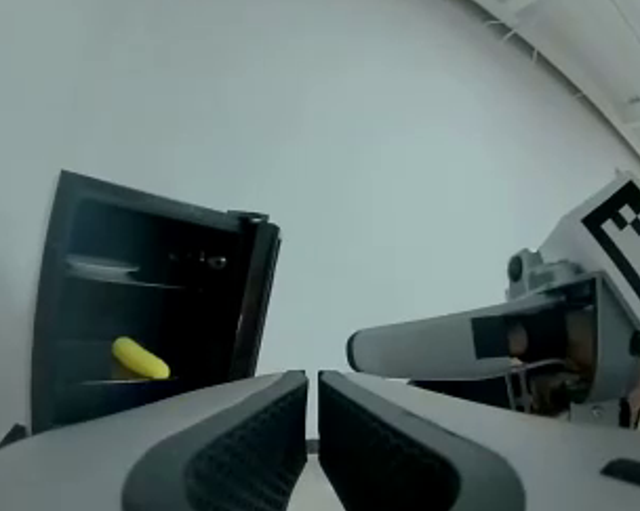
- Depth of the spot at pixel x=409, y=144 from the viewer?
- 1.502 metres
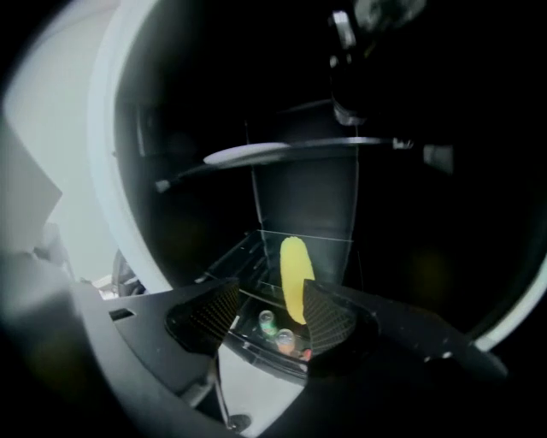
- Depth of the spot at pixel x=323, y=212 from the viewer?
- 0.328 metres
